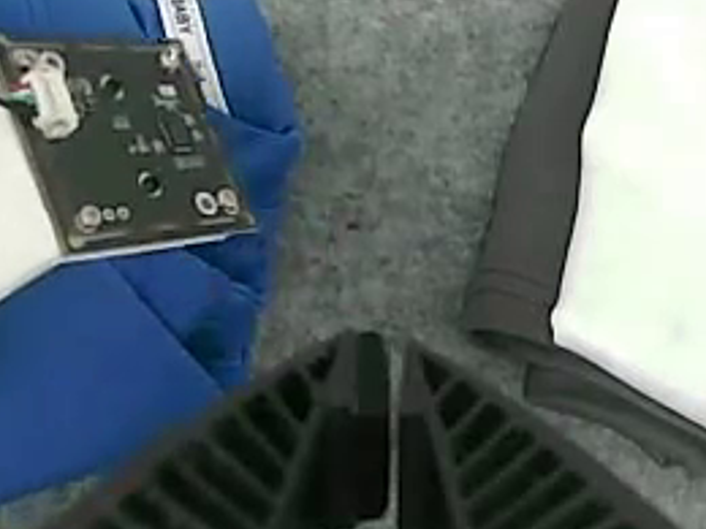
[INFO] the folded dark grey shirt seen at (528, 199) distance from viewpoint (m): 0.36
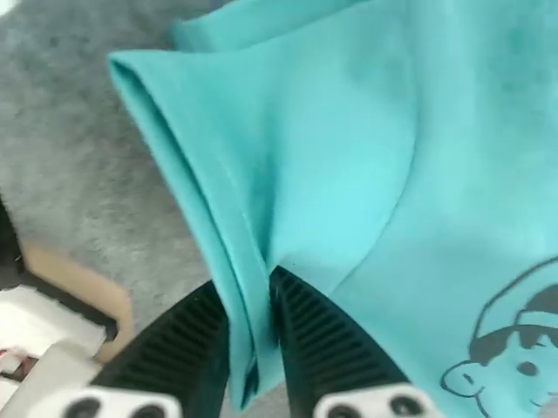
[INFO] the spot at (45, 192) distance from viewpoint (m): 0.19
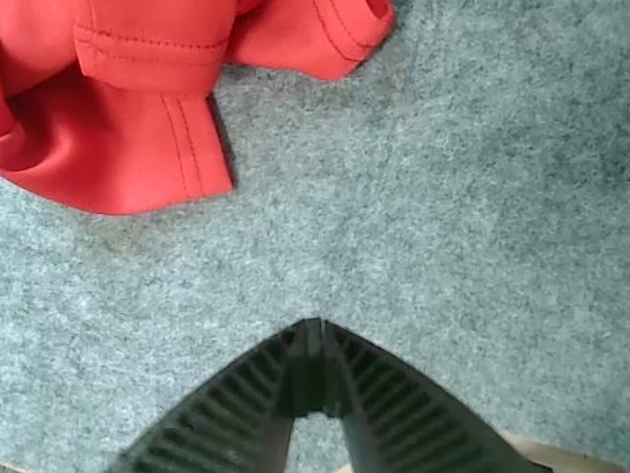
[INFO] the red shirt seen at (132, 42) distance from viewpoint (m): 0.20
